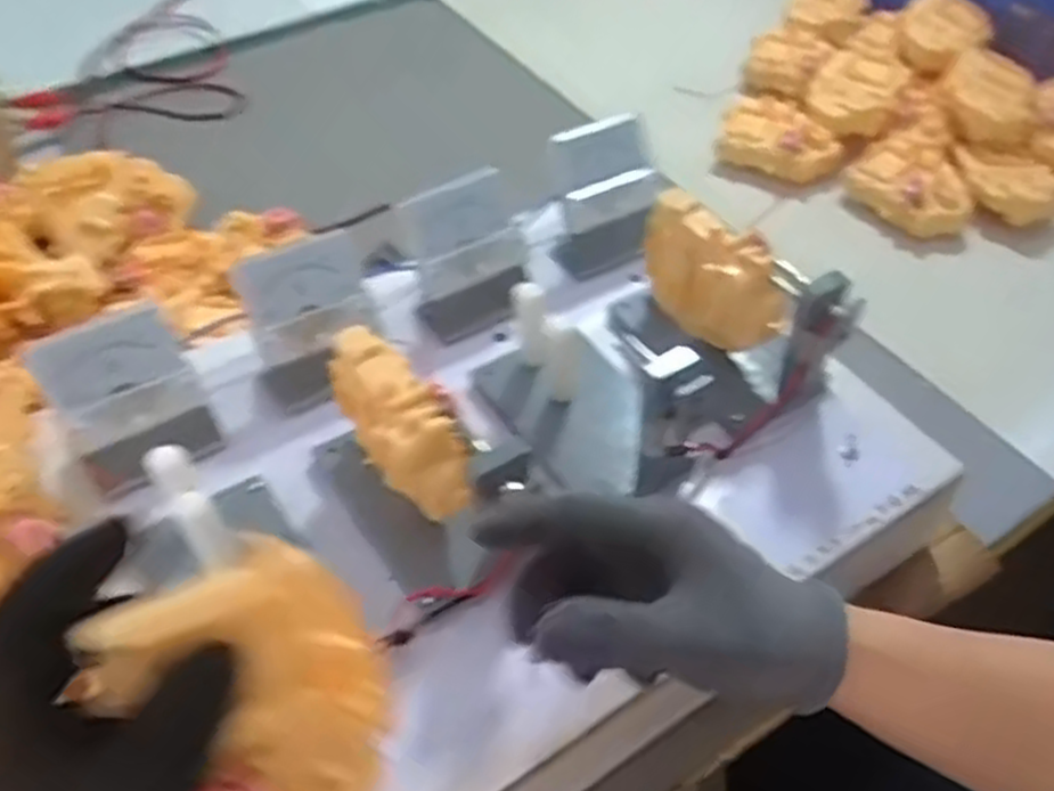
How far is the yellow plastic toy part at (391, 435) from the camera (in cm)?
40.4
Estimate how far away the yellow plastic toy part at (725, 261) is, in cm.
49.0
